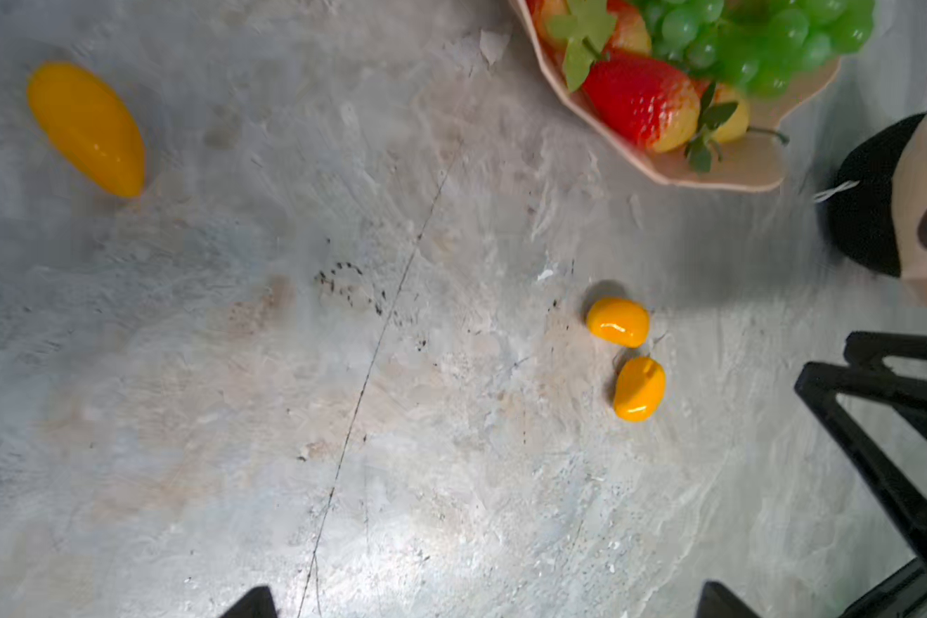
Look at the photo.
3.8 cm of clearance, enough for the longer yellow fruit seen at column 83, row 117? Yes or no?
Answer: yes
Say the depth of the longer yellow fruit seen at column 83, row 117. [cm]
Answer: about 15 cm
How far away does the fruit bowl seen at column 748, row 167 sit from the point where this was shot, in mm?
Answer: about 249 mm
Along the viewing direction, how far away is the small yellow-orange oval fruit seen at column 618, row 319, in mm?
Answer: about 260 mm
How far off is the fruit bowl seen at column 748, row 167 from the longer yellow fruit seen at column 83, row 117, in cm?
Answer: about 28 cm
